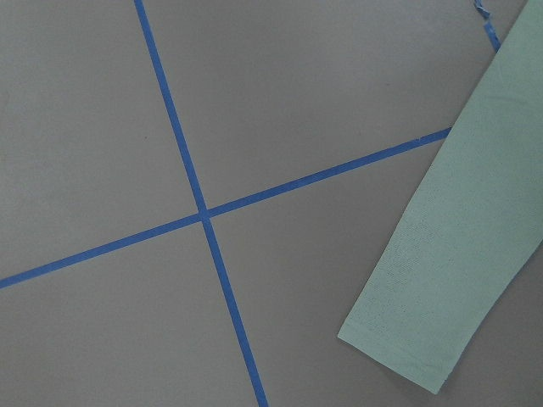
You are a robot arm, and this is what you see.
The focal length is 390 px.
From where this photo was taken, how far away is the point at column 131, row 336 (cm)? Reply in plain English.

44.2 cm.

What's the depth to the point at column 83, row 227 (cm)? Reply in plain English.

It's 46.4 cm away.

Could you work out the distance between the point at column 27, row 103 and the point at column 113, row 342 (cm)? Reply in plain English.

Close to 31.3 cm.

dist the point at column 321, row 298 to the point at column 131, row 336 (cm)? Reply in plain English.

That's roughly 21.7 cm.

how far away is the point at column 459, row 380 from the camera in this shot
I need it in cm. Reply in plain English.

I'd say 42.0 cm.

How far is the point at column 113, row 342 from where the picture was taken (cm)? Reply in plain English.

Somewhere near 44.2 cm.

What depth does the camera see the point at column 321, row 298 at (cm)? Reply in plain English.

Maybe 44.0 cm.

